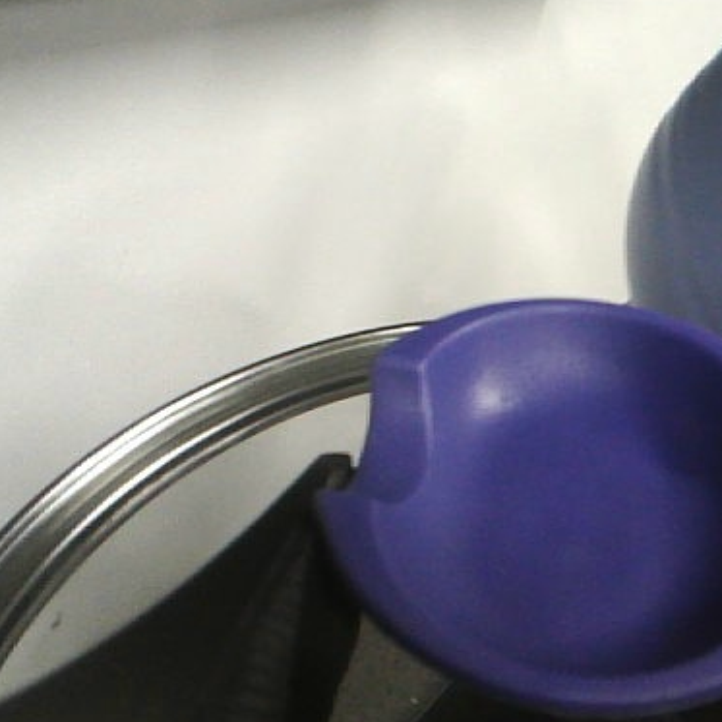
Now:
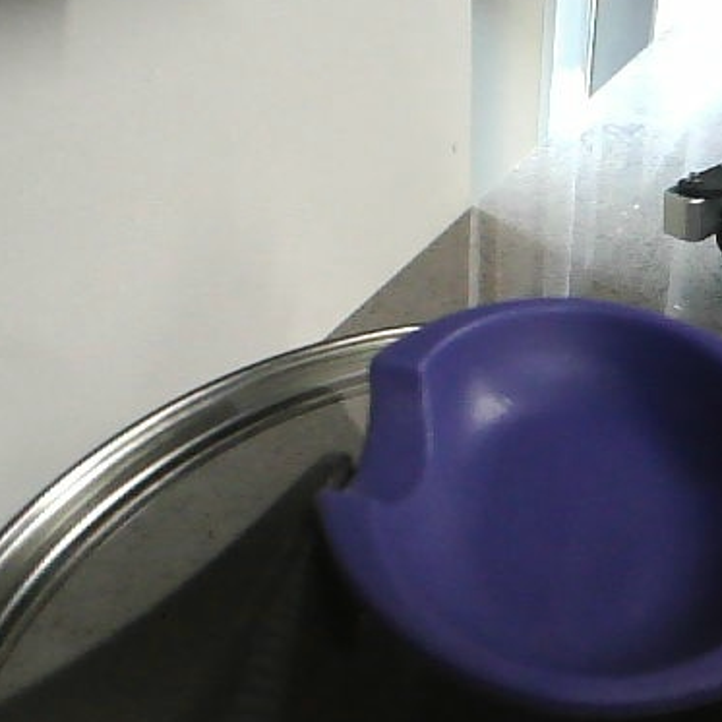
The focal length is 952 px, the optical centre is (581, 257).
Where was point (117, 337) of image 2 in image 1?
[520, 254]
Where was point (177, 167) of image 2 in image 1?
[580, 126]
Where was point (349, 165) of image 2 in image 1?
hidden
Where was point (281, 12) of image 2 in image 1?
[666, 10]
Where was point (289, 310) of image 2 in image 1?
[619, 262]
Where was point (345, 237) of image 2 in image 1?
hidden
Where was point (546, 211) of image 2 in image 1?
out of view
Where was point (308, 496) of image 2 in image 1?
on the gripper
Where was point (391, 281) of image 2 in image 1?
hidden
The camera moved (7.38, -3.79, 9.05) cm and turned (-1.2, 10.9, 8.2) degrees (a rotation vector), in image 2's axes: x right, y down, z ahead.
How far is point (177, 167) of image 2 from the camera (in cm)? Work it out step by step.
Match in image 1: (580, 126)
Lens distortion: small
Corrected for the turn = (580, 126) rotated by (1.2, -10.9, -8.2) degrees = (376, 117)
Disparity in x = 376 − 177 = 199 px
Pixels from centre = 376 − 581 = -205 px
Depth = (focal length × move right − pixels from centre × move ahead) ÷ disparity = (952 × 7.38 − (-205) × 9.05) ÷ 199 = (7025.76 − (-1855.25)) ÷ 199 = 8881.01 ÷ 199 = 44.6 cm
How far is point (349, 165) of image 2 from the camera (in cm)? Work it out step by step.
Match in image 1: hidden, so can't triangulate
Depth by eye ≈ 60.8 cm
